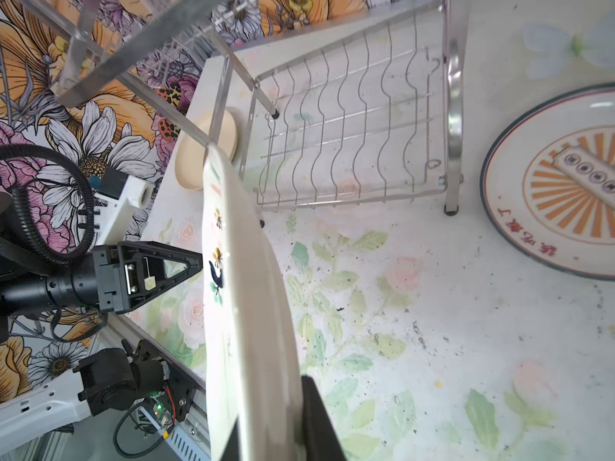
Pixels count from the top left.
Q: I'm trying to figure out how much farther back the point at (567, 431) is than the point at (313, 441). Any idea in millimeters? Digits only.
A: 204
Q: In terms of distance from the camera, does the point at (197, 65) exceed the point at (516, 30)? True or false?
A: true
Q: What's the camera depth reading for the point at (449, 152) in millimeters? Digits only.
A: 259
